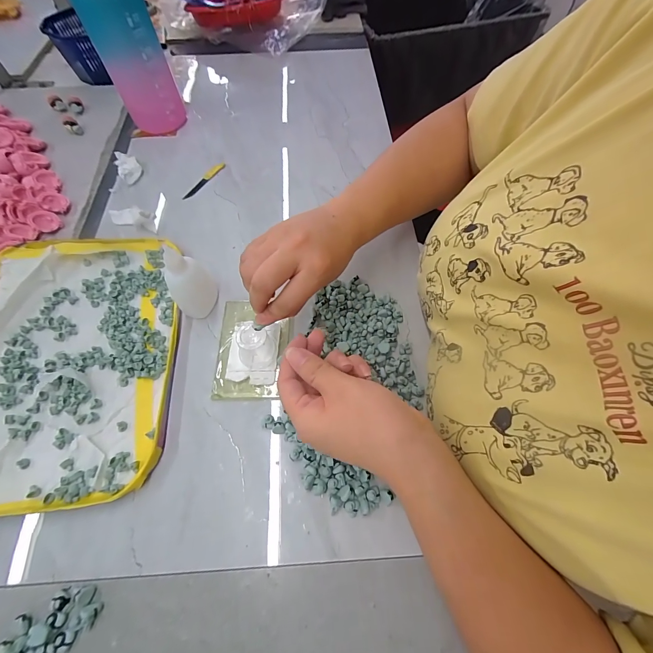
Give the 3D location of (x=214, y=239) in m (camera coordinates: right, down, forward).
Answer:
(-0.138, -0.107, 0.391)

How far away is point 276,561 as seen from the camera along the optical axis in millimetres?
244

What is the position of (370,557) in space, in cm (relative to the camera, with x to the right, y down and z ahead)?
(3.4, 17.9, 24.6)

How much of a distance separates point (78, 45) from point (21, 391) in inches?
22.62

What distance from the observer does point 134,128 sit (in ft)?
1.63

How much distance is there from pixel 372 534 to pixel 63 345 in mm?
340

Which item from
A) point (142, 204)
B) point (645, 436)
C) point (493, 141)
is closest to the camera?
point (645, 436)

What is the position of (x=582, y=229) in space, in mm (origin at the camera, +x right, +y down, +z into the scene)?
(141, -53, 176)

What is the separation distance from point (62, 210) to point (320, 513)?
0.48 m

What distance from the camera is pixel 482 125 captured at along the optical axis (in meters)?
0.29

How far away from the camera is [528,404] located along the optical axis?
0.18m

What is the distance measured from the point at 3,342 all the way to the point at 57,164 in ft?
0.96

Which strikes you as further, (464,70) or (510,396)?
(464,70)

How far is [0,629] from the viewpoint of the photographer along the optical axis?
8.78 inches

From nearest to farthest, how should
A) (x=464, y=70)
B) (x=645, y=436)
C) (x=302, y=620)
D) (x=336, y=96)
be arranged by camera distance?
(x=645, y=436) → (x=302, y=620) → (x=336, y=96) → (x=464, y=70)

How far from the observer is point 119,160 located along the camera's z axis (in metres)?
0.45

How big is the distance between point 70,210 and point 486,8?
1.34m

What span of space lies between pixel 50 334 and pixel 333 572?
0.34 metres

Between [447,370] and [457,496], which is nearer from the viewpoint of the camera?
[457,496]

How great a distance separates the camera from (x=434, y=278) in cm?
26.7

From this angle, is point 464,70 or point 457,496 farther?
point 464,70

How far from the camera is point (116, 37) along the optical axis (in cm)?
38.5

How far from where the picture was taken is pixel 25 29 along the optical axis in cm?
69.1
